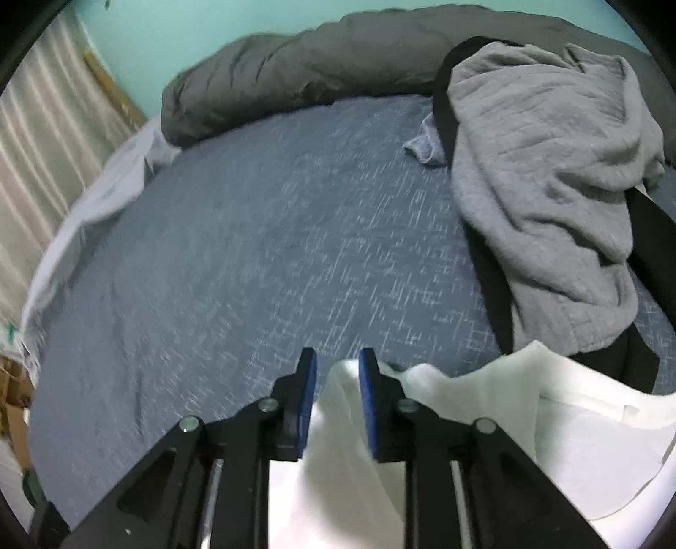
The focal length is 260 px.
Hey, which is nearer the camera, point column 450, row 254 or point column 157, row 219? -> Point column 450, row 254
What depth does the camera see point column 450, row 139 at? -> 211 mm
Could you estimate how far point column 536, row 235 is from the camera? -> 110 mm
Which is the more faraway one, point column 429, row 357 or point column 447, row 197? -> Point column 447, row 197
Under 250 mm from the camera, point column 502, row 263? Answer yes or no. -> Yes
